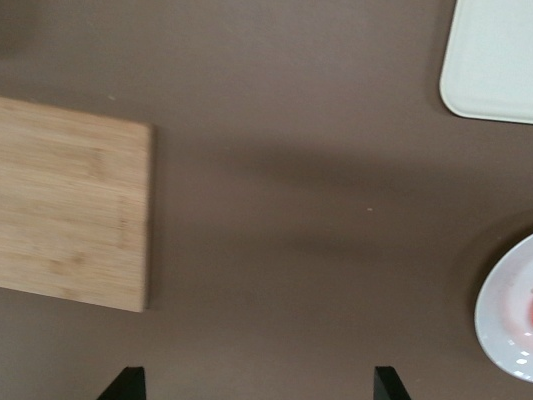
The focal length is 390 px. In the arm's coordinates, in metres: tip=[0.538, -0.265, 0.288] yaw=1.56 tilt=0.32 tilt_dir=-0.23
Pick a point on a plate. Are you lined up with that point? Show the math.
Plate: at (522, 304)
Going straight down, the gripper lands at: (293, 181)
Offset right in the picture ≈ 0.276 m
Offset up in the picture ≈ -0.151 m
Picture right, in the arm's axes = (cos(yaw), sin(yaw)) = (cos(1.56), sin(1.56)) = (0.011, 1.000)
Picture up, in the arm's axes = (-sin(yaw), cos(yaw)) = (-1.000, 0.011)
Move = offset right · picture right + offset up · picture up = 0.276 · (0.011, 1.000) + (-0.151) · (-1.000, 0.011) = (0.154, 0.274) m
Target = tip + move = (0.538, -0.265) + (0.154, 0.274) = (0.692, 0.009) m
Distance to move = √(0.154² + 0.274²) = 0.314 m
Lined up (within 0.02 m)? 0.314 ≥ 0.02, so no
